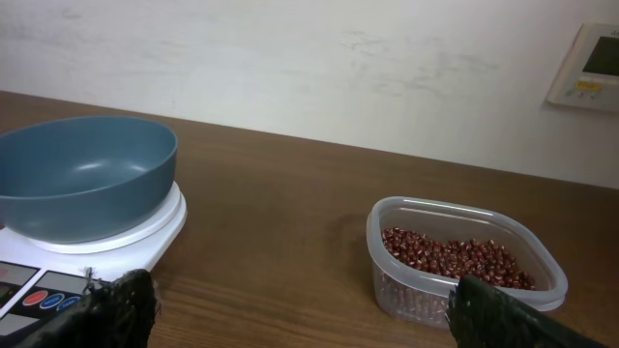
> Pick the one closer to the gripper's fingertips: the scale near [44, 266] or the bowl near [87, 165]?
the scale
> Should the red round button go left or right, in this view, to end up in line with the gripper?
right
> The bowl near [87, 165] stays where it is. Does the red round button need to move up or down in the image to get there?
up
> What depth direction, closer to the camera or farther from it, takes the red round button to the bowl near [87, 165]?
farther
